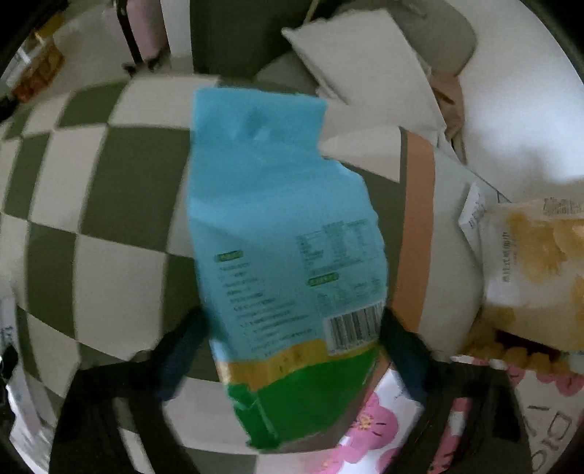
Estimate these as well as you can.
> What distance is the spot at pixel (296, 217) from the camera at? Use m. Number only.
0.114
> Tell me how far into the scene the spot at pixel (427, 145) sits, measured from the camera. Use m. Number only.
0.163
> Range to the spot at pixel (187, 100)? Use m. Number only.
0.121
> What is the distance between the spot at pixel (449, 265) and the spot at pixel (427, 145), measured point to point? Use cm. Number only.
11.0
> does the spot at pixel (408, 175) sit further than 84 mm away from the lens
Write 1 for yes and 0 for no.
1
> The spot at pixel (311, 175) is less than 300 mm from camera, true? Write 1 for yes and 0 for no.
1
